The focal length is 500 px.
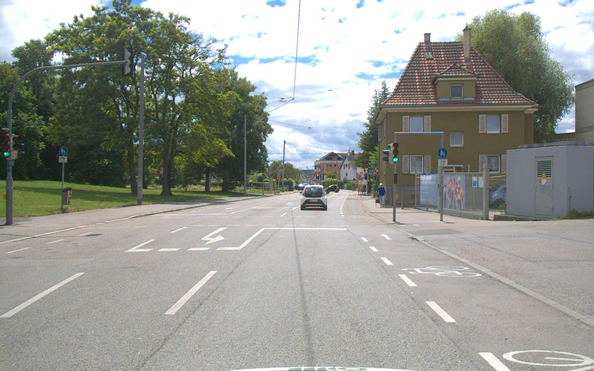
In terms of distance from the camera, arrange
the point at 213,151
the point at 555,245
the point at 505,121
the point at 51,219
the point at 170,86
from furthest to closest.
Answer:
the point at 213,151
the point at 170,86
the point at 505,121
the point at 51,219
the point at 555,245

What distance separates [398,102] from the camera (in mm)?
36567

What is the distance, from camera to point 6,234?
1719cm

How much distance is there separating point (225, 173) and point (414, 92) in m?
34.4

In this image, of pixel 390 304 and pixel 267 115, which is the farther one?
pixel 267 115

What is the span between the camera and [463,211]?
24.2m

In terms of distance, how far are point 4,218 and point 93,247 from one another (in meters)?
11.1

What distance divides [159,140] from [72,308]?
38.9 meters

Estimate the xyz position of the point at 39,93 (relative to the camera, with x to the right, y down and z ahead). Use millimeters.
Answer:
(-36783, -11932, 69900)

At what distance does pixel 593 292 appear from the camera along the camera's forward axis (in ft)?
23.6

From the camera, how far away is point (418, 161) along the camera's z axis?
3657 cm

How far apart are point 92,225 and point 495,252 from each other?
54.1 ft

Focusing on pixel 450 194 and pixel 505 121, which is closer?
pixel 450 194

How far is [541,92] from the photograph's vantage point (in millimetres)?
47993

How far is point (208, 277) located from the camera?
28.0 ft

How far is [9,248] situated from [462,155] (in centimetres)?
2981

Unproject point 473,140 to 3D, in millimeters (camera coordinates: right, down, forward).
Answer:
(12369, -2898, 36004)

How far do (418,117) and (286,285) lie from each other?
100ft

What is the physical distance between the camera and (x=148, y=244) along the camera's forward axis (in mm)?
14293

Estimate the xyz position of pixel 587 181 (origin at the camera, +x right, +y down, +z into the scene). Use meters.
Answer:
(10.71, -0.05, 18.75)

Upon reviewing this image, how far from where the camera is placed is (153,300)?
685 cm

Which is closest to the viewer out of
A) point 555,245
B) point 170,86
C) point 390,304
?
point 390,304

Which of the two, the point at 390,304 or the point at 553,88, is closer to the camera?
the point at 390,304
